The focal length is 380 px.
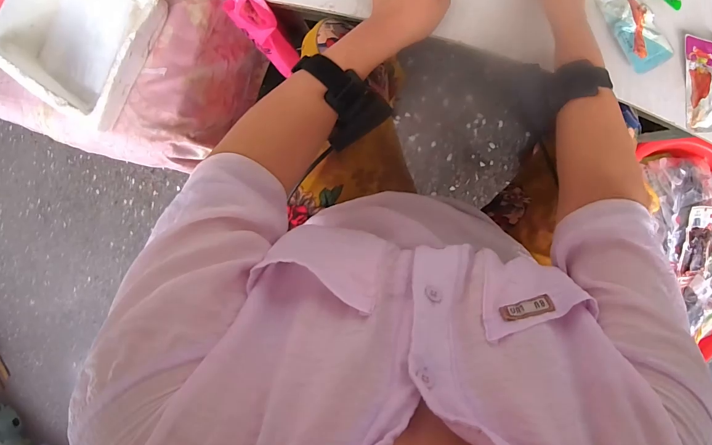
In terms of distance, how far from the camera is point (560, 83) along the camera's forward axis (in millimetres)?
301

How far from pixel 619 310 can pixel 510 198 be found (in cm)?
28.8

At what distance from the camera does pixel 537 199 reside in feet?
1.435

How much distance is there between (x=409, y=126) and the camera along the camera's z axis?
0.848 metres

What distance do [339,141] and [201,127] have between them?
266 mm

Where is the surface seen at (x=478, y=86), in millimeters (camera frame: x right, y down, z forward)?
(285, -320, 812)

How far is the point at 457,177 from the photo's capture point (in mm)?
834

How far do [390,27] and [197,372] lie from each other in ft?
1.031

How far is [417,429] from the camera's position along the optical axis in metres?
0.180

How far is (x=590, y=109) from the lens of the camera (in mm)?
283

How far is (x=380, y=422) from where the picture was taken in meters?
0.170

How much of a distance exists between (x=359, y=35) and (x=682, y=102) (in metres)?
0.422

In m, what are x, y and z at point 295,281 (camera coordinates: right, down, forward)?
(-0.041, 0.040, 0.246)

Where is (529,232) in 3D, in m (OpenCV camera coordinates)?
(0.210, 0.016, 0.427)

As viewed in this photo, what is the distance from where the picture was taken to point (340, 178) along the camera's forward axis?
43.4 centimetres

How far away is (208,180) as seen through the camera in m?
0.267
